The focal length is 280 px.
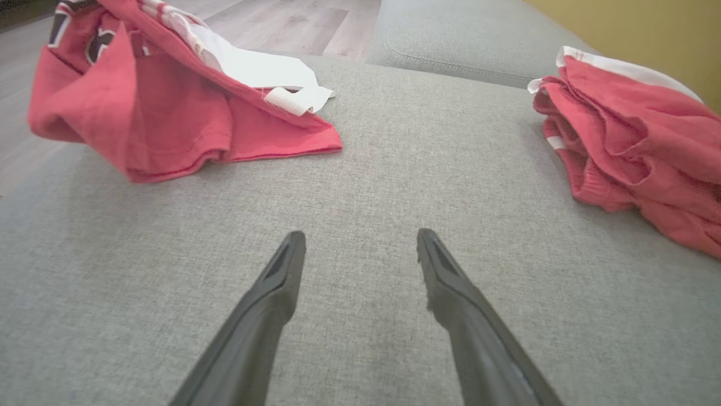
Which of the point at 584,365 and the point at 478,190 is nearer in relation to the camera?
the point at 584,365

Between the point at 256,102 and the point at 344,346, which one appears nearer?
the point at 344,346

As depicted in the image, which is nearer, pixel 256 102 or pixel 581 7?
pixel 256 102

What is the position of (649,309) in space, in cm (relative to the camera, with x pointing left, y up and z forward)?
(-15.9, -5.8, 14.7)

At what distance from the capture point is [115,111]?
0.388 feet

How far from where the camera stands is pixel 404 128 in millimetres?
243

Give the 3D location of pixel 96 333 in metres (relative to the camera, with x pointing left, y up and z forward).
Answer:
(0.120, -0.059, 0.121)

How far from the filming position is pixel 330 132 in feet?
0.708

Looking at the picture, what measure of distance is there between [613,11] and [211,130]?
3.396 feet

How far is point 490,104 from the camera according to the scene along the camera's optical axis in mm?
298

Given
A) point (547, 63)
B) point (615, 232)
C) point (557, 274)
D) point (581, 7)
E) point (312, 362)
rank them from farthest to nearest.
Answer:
1. point (581, 7)
2. point (547, 63)
3. point (615, 232)
4. point (557, 274)
5. point (312, 362)

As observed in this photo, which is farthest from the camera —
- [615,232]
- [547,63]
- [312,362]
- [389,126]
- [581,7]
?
[581,7]

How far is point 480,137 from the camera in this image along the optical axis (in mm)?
243

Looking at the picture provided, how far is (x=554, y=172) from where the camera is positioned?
0.717 feet

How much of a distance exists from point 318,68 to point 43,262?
0.295 meters

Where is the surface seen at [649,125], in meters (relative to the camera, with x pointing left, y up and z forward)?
(-0.162, 0.044, 0.153)

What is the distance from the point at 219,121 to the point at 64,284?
12.4cm

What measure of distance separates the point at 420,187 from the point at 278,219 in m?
0.095

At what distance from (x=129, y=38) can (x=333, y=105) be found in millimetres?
149

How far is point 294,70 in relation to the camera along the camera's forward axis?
0.268m

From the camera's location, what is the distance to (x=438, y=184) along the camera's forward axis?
197 millimetres

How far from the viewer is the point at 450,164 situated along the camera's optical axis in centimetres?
21.3

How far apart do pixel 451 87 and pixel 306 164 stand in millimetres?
219
